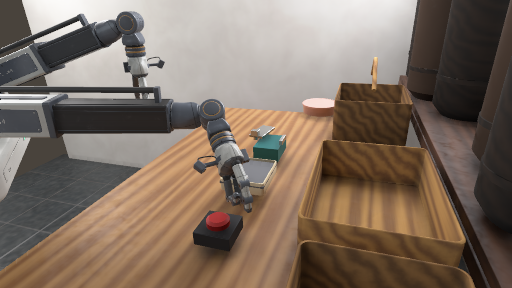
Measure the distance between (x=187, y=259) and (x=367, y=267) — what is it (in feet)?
1.297

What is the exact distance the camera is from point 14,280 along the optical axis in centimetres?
67.3

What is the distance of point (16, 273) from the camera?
69.1cm

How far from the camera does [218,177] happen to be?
105.9 centimetres

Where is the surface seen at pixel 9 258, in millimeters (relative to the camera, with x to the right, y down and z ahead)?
(-1583, 735, 2009)

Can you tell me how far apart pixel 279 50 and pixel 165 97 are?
109.0 cm

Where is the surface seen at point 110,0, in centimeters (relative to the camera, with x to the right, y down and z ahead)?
(-116.8, -115.2, 251.2)

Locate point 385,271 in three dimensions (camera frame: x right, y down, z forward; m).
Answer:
(0.215, 0.212, 0.519)

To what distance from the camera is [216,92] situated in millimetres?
2539

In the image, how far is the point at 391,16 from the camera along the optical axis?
1958 mm

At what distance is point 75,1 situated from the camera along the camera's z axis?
8.577ft

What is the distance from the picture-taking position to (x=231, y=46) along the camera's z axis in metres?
2.351

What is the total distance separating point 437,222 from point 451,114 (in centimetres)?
66.3

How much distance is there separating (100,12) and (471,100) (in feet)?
8.815

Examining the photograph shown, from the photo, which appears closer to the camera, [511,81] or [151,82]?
[511,81]

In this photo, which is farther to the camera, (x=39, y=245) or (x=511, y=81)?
(x=39, y=245)

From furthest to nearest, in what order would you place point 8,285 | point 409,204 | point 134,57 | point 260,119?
point 260,119, point 134,57, point 409,204, point 8,285

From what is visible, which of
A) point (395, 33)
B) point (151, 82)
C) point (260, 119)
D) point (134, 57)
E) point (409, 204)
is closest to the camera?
point (409, 204)

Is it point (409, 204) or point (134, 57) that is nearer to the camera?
point (409, 204)

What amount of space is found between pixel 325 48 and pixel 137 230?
178.4cm

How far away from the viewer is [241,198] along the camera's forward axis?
712 mm

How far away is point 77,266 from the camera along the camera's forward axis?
0.705m

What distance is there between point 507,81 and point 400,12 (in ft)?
5.239
